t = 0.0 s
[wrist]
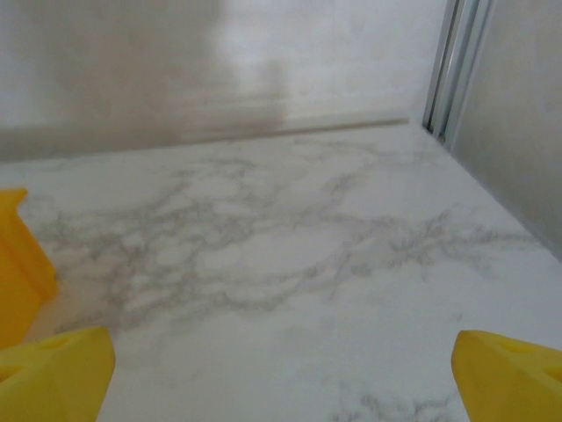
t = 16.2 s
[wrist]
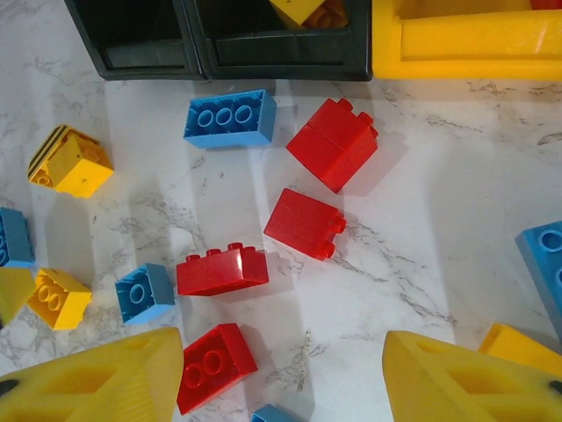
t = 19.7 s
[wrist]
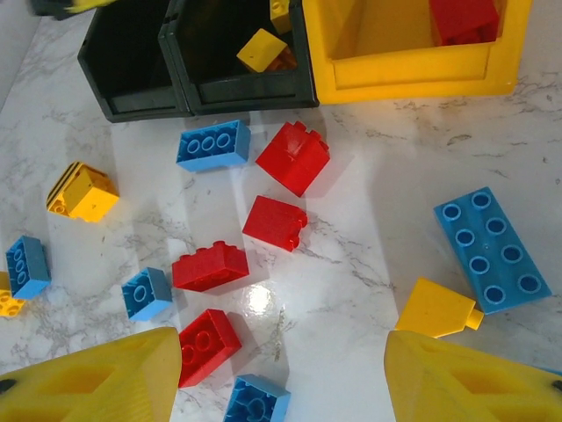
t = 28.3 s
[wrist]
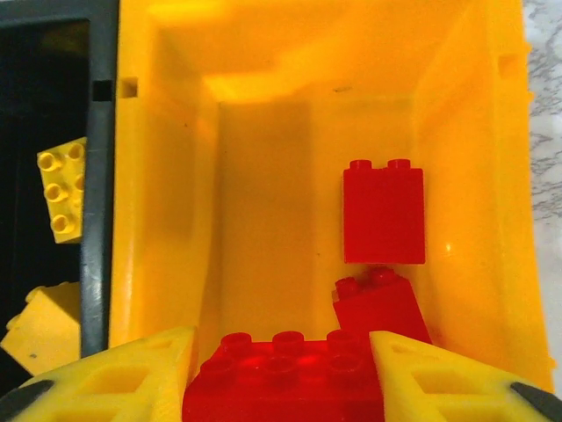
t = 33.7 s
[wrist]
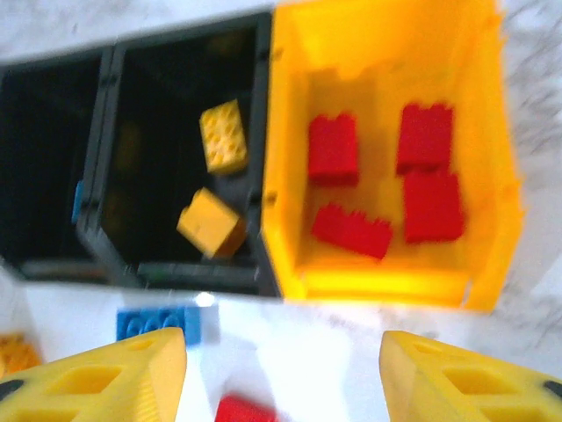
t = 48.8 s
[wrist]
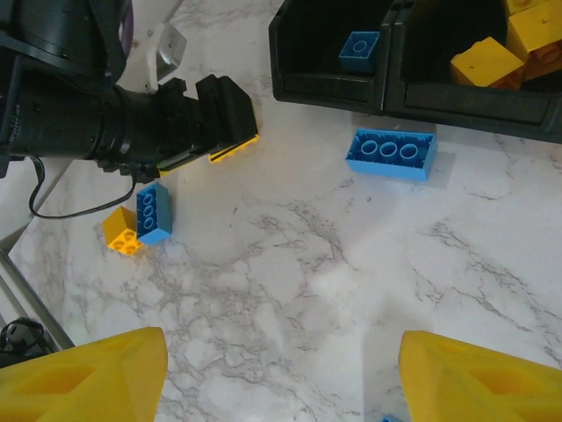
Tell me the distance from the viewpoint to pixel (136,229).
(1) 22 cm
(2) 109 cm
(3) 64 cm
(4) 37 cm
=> (4) 37 cm
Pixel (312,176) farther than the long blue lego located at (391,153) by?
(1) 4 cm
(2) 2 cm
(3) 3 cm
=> (1) 4 cm
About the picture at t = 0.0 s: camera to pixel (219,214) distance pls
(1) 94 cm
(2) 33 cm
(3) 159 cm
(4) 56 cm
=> (2) 33 cm
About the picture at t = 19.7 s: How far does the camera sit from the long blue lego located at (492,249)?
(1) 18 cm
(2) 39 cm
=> (1) 18 cm
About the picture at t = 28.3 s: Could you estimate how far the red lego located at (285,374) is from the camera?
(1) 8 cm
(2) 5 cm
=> (1) 8 cm
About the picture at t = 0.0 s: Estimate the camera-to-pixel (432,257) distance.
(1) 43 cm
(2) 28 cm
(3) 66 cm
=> (2) 28 cm
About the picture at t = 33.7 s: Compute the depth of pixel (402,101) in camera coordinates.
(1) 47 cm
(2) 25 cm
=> (2) 25 cm
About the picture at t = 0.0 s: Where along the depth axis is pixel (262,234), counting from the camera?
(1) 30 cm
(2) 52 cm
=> (1) 30 cm
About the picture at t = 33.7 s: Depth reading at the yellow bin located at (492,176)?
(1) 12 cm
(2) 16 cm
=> (2) 16 cm
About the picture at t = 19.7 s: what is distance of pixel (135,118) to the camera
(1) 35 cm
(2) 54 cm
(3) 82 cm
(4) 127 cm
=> (1) 35 cm
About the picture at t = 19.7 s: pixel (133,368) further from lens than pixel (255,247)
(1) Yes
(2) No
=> (2) No
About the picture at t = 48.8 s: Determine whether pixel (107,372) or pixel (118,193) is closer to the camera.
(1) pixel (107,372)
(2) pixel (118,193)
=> (1) pixel (107,372)
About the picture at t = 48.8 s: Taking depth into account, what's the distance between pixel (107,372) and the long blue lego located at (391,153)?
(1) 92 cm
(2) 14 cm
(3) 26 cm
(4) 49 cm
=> (3) 26 cm
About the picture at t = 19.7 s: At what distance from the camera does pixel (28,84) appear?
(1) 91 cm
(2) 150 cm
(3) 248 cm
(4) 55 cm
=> (4) 55 cm
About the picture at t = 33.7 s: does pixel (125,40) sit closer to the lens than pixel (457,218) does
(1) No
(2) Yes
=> (1) No
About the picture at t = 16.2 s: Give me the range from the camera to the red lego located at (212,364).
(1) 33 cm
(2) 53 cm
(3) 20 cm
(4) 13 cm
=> (3) 20 cm
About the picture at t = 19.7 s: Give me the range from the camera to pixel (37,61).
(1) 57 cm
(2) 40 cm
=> (1) 57 cm
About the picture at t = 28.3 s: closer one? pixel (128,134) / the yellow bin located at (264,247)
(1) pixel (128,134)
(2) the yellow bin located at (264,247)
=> (1) pixel (128,134)
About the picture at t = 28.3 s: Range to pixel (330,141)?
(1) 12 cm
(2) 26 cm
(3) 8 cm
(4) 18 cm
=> (4) 18 cm
